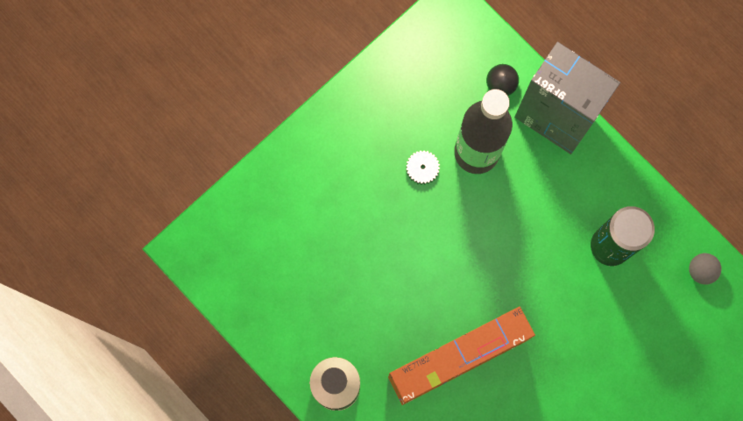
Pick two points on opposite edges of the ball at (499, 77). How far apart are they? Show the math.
Real span: about 4.2 cm
Endpoints: (487, 74), (518, 83)
Span in the image = sqrt((518 - 487)^2 + (83 - 74)^2) = 32 px
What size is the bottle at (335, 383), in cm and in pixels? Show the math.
Real span: about 6.0 cm
Endpoints: (335, 358), (335, 410)
Span in the image = 410 - 358 = 52 px
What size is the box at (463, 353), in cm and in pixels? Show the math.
Real span: about 17.9 cm
Endpoints: (394, 390), (527, 321)
Span in the image = sqrt((527 - 394)^2 + (390 - 321)^2) = 150 px
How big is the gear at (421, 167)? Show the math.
Real span: about 4.1 cm
Endpoints: (407, 171), (437, 164)
Span in the image = sqrt((437 - 407)^2 + (171 - 164)^2) = 31 px
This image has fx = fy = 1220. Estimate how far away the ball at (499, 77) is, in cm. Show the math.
Depth = focal length * real span / span in the image = 1220 * 4.2 / 32 = 160.1 cm
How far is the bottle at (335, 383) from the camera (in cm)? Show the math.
Depth = focal length * real span / span in the image = 1220 * 6.0 / 52 = 140.8 cm
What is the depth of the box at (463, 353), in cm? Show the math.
Depth = focal length * real span / span in the image = 1220 * 17.9 / 150 = 145.6 cm
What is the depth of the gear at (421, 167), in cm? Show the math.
Depth = focal length * real span / span in the image = 1220 * 4.1 / 31 = 161.4 cm
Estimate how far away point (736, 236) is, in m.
2.192
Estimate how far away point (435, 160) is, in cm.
158.0
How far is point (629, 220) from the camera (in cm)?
144.3
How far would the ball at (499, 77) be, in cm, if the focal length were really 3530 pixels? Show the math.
Depth = focal length * real span / span in the image = 3530 * 4.2 / 32 = 463.3 cm
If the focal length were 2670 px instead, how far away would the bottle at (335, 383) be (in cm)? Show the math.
Depth = focal length * real span / span in the image = 2670 * 6.0 / 52 = 308.1 cm
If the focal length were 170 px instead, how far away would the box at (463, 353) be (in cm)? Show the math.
Depth = focal length * real span / span in the image = 170 * 17.9 / 150 = 20.3 cm
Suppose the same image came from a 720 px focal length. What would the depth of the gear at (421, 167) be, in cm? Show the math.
Depth = focal length * real span / span in the image = 720 * 4.1 / 31 = 95.2 cm
